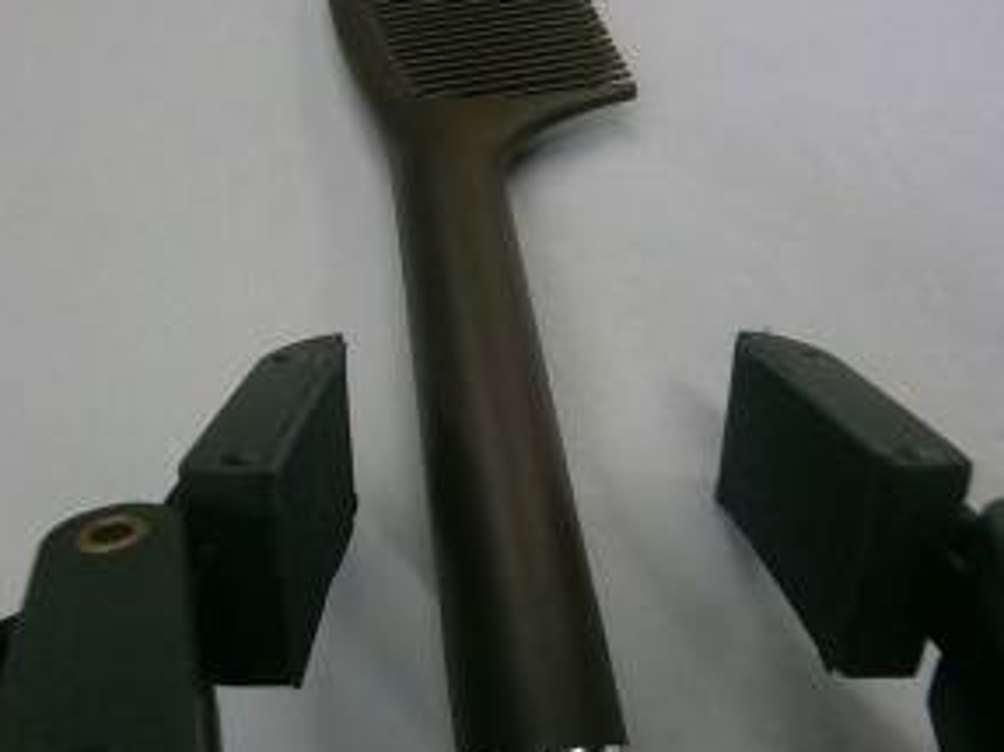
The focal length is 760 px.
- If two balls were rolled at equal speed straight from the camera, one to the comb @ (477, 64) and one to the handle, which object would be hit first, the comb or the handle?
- the handle
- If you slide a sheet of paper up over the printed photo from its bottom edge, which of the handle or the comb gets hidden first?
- the handle
